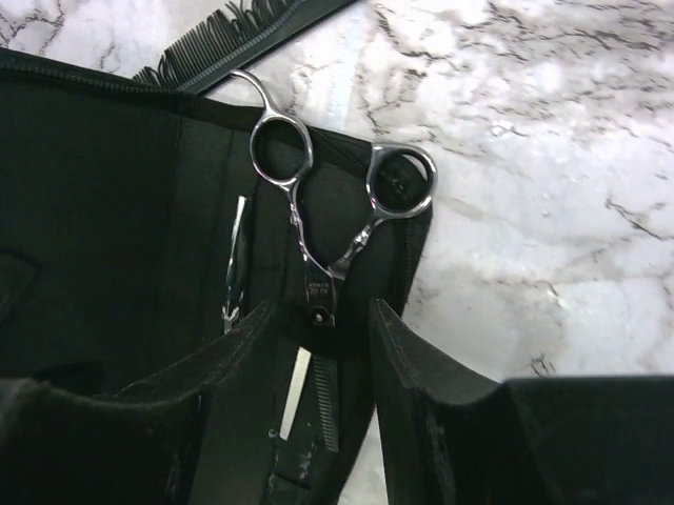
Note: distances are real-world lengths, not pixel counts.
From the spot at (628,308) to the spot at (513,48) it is 11.1cm.
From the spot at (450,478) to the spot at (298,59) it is 15.0cm.
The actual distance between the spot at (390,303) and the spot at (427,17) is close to 11.0cm.
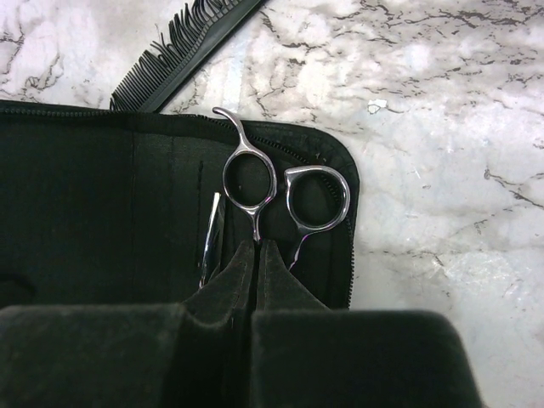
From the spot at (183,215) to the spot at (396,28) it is 11.9cm.
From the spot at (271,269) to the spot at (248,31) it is 10.2cm.
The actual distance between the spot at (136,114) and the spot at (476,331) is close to 17.7cm.
